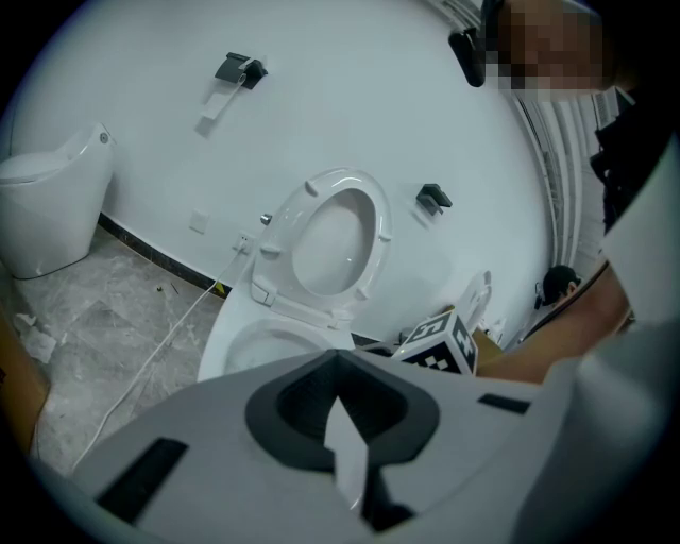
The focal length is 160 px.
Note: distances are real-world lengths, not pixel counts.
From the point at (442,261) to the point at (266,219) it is 1099 millimetres.
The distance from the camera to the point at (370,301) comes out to 1009 millimetres.
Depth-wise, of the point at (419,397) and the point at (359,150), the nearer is the point at (419,397).
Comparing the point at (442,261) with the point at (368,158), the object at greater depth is the point at (442,261).
